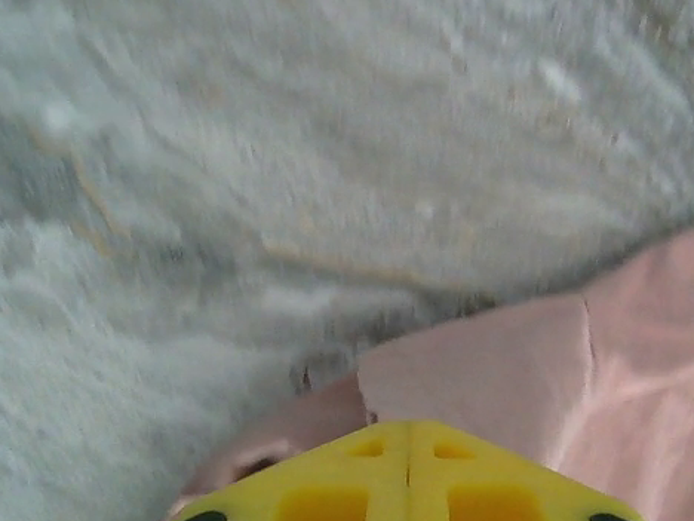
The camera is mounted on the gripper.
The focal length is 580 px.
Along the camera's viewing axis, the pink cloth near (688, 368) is 0.317 meters out.
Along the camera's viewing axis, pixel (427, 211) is 0.306 meters out.
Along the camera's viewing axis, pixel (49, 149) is 0.265 meters out.
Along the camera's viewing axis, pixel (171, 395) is 0.277 meters out.
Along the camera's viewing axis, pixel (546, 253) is 0.322 meters out.
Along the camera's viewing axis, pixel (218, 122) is 0.281 meters out.
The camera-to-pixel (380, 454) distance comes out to 0.080 meters.
